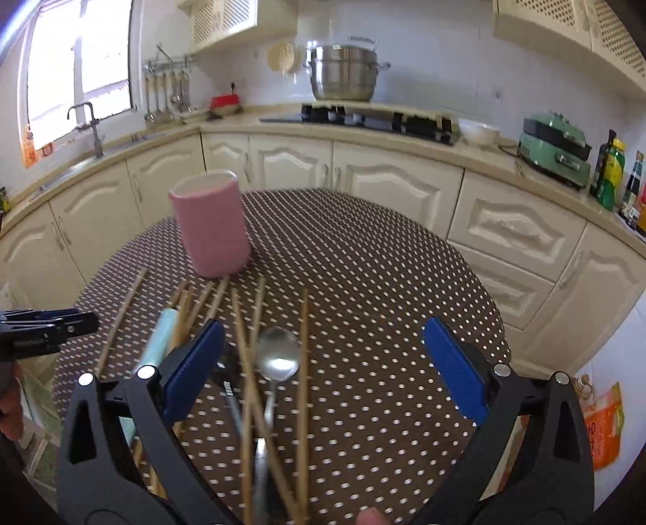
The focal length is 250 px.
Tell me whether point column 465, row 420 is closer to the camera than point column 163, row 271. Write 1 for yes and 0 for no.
1
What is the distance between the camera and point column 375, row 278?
29.0 centimetres
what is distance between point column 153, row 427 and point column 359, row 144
76.0 centimetres
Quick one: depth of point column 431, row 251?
33.6 centimetres
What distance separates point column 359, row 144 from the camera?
69.2 centimetres
